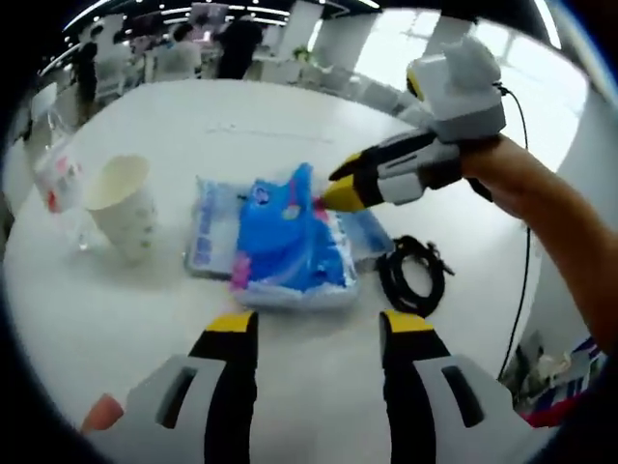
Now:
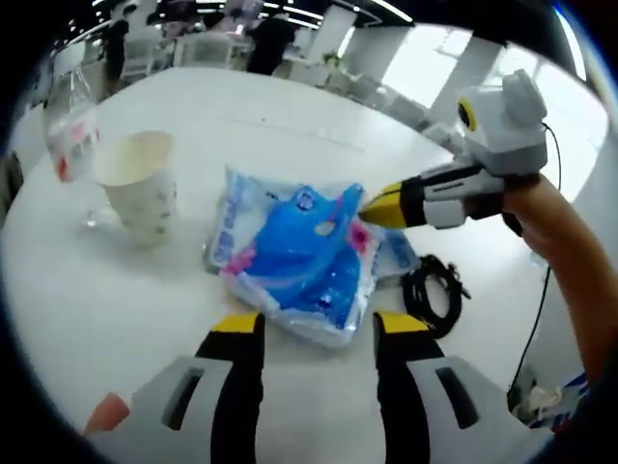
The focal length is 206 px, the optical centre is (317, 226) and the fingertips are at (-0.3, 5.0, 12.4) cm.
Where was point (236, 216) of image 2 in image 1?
[210, 221]
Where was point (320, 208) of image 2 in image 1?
[275, 198]
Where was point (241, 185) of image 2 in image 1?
[213, 192]
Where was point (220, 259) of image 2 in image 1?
[199, 263]
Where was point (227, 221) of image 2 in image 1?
[202, 228]
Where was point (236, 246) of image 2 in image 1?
[213, 249]
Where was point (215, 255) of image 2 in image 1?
[195, 260]
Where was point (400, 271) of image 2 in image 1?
[374, 254]
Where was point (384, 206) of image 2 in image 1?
[339, 190]
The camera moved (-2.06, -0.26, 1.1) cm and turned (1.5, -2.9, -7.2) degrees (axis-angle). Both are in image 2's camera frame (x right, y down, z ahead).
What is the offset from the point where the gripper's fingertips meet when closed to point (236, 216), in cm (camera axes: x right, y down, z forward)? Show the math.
Same point in image 1: (210, 221)
Lens distortion: too large to triangulate
Estimated depth ≈ 17.5 cm
Right of the camera ≈ -7.3 cm
Down from the camera ≈ -0.9 cm
From the fingertips = (right, down, depth) − fingertips = (-7.3, -0.9, 17.5) − (-0.3, 5.0, 12.4) = (-7.0, -5.9, 5.1) cm
Would the fingertips close on that exact spot? no
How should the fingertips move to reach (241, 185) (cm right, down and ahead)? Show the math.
Same point in image 1: (213, 192)
Lens distortion: too large to triangulate
Estimated depth ≈ 18.8 cm
Right of the camera ≈ -7.3 cm
Down from the camera ≈ -4.0 cm
From the fingertips = (right, down, depth) − fingertips = (-7.3, -4.0, 18.8) − (-0.3, 5.0, 12.4) = (-7.0, -9.0, 6.4) cm
Would the fingertips close on that exact spot? no
